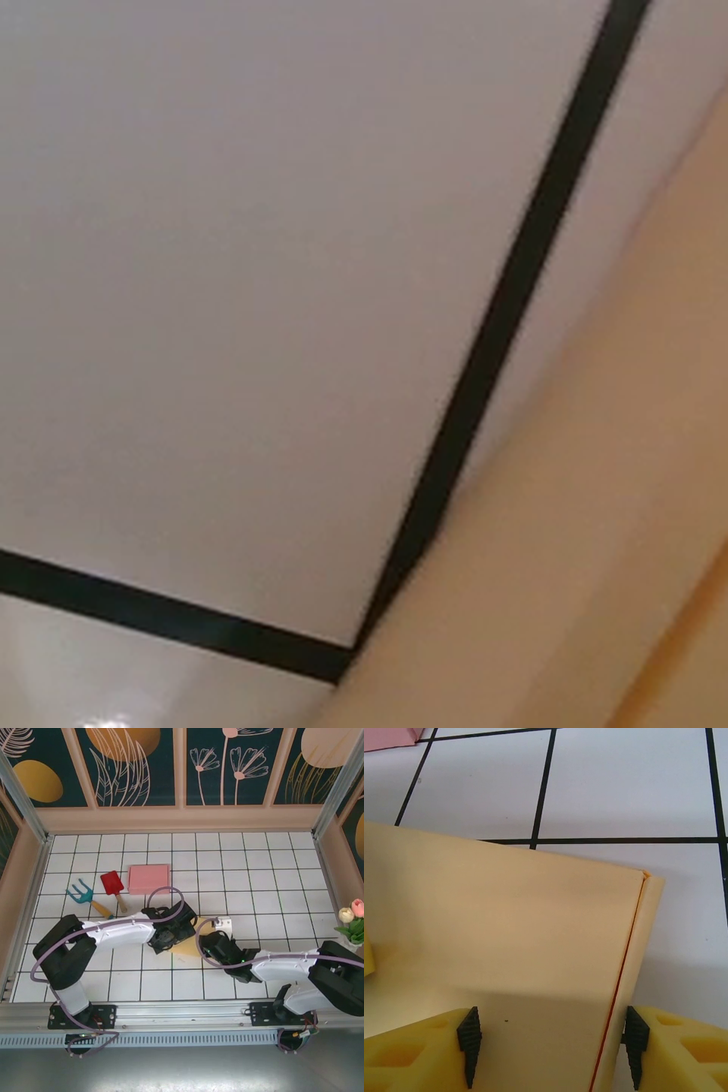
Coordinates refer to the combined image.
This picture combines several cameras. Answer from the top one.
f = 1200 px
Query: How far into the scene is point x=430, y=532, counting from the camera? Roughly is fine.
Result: Point x=430, y=532 sits about 0.11 m away.
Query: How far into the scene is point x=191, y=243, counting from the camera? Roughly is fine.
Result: Point x=191, y=243 sits about 0.11 m away.
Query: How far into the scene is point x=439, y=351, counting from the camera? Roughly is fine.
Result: Point x=439, y=351 sits about 0.11 m away.
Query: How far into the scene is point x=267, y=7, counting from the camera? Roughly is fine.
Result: Point x=267, y=7 sits about 0.10 m away.
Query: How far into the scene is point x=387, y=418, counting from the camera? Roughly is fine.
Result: Point x=387, y=418 sits about 0.11 m away.
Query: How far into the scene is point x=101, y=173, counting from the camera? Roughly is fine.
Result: Point x=101, y=173 sits about 0.11 m away.
